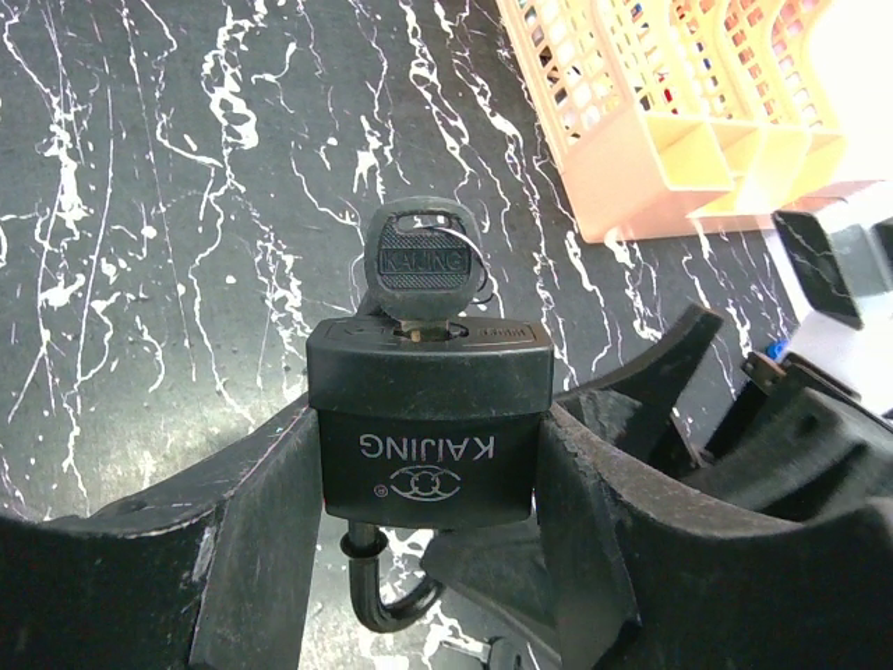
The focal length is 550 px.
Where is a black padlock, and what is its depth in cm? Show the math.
Position in the image: (429, 425)
Endpoints: (320, 421), (538, 424)
Size in pixels = √((538 - 320)² + (424 - 421)²) = 218 px
Physical size ≈ 5.0 cm
Depth = focal length · physical size / size in pixels = 550 · 5.0 / 218 = 12.6 cm
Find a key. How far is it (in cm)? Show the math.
Position in the image: (423, 265)
Endpoints: (419, 196), (428, 339)
Size in pixels = √((428 - 419)² + (339 - 196)²) = 143 px
Physical size ≈ 3.1 cm
Depth = focal length · physical size / size in pixels = 550 · 3.1 / 143 = 11.9 cm
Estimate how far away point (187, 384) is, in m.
0.28
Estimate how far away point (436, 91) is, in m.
0.43
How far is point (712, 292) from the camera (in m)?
0.52
